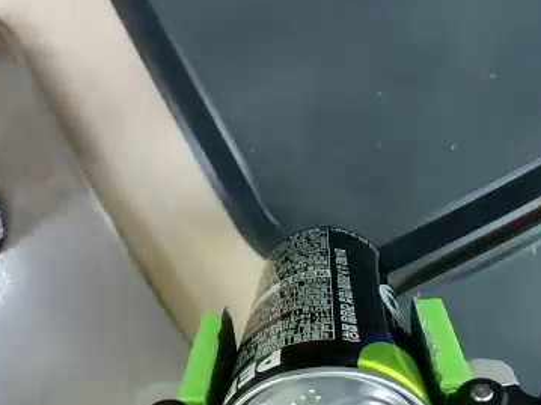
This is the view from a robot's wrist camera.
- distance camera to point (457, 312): 271 mm.
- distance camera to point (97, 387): 303 mm.
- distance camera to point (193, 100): 252 mm.
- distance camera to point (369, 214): 261 mm.
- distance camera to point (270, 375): 108 mm.
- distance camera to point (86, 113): 260 mm.
